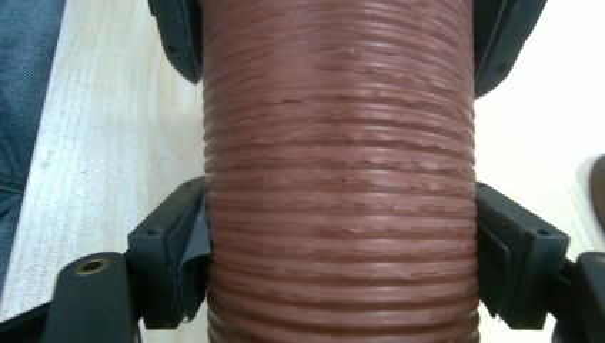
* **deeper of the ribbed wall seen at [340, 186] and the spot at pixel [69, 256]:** the spot at pixel [69, 256]
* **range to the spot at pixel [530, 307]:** 6.5 centimetres
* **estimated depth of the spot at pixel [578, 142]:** 23.2 centimetres
